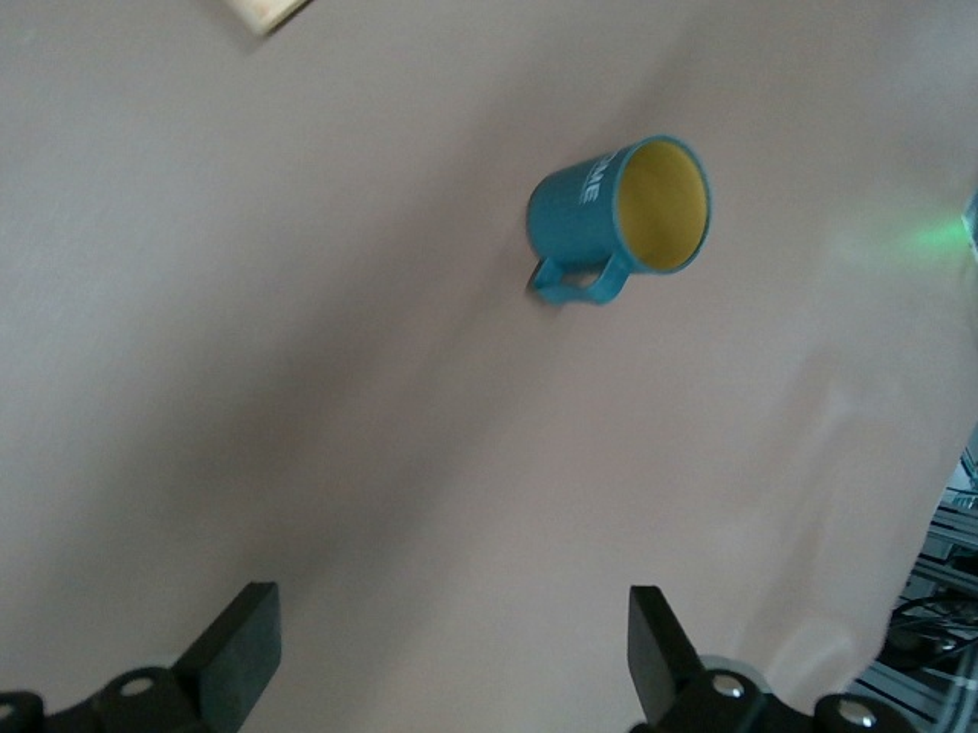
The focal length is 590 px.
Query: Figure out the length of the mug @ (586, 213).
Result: 4.6in or so.
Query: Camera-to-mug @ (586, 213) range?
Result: Roughly 13.8in.
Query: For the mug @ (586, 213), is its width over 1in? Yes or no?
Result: Yes
